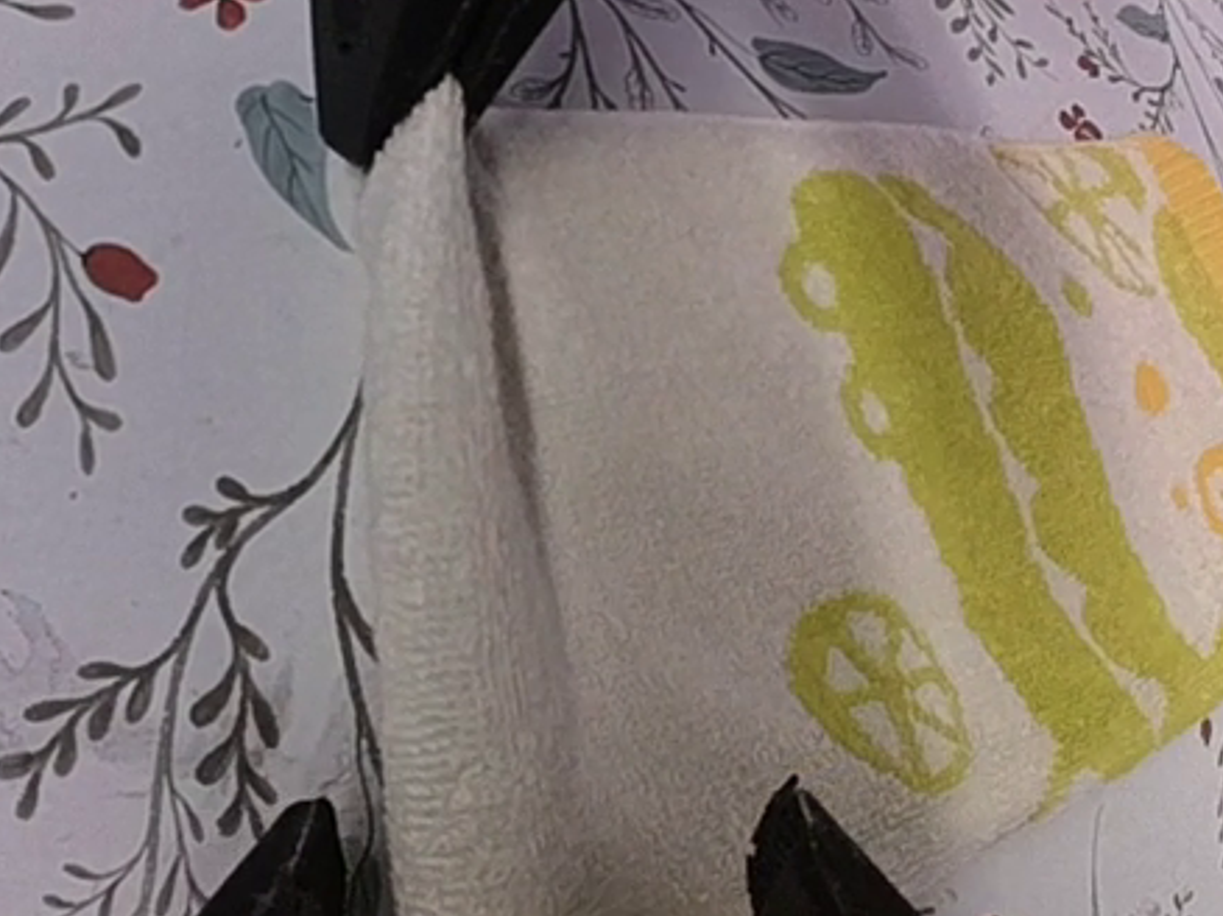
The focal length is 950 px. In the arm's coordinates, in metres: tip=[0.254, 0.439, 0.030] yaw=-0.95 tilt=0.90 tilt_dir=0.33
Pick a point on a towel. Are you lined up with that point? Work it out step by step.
Towel: pixel (758, 501)
Where the gripper would land if lowered straight down: (529, 835)
Offset right in the image: about 0.038 m
Offset up in the image: about 0.045 m
Image right, in the arm's axes = (cos(yaw), sin(yaw)) = (cos(-0.95), sin(-0.95)) = (0.582, -0.813)
Image up, in the arm's axes = (-sin(yaw), cos(yaw)) = (0.813, 0.582)
Move = offset right * image right + offset up * image up = 0.038 * (0.582, -0.813) + 0.045 * (0.813, 0.582) = (0.059, -0.005) m
Target = tip + move = (0.254, 0.439) + (0.059, -0.005) = (0.313, 0.434) m
Distance to move = sqrt(0.059^2 + (-0.005)^2) = 0.059 m
Lined up (within 0.02 m)? 0.059 >= 0.02, so no
